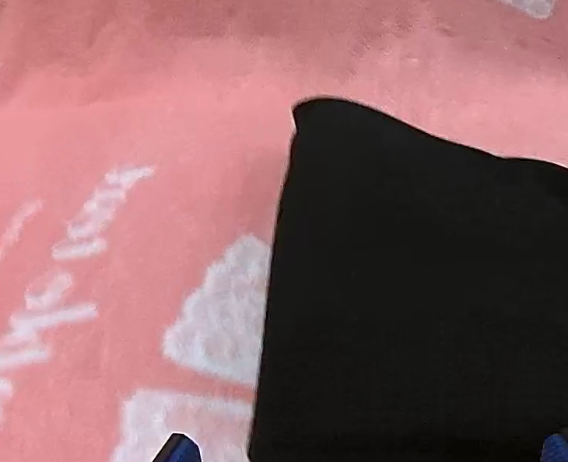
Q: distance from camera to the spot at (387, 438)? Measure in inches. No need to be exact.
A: The spot at (387, 438) lies at roughly 6 inches from the camera.
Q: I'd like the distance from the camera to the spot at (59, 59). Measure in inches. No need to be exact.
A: The spot at (59, 59) lies at roughly 17 inches from the camera.
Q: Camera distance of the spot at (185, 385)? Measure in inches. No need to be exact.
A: Measured from the camera, the spot at (185, 385) is 8 inches away.
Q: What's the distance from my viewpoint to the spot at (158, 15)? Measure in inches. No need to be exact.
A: The photo places the spot at (158, 15) at a depth of 17 inches.
